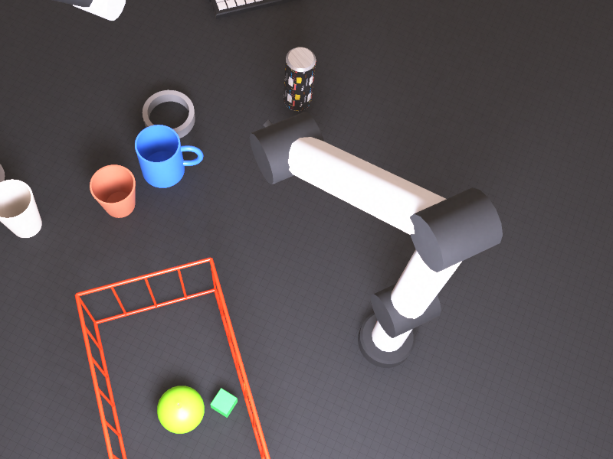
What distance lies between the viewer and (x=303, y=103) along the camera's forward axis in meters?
1.430

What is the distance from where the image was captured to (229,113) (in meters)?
1.444

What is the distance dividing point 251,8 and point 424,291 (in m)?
0.819

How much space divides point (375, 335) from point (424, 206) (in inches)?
16.92

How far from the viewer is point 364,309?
1.303 m

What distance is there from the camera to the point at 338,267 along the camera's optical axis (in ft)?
4.368

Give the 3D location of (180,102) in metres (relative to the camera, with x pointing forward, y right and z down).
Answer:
(1.440, -0.237, -0.240)

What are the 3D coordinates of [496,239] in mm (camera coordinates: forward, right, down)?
(829, 206, 11)

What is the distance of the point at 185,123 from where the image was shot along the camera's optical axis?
4.598 feet

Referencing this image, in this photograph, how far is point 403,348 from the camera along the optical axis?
1.243m

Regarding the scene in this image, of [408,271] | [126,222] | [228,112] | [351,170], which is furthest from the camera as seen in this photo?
[228,112]

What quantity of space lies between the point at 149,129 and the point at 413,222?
640mm

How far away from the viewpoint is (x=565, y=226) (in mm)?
1390

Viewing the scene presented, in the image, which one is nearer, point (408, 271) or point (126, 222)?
point (408, 271)

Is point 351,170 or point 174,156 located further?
point 174,156

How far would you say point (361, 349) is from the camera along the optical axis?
1.261m

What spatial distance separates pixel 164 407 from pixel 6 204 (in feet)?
1.460
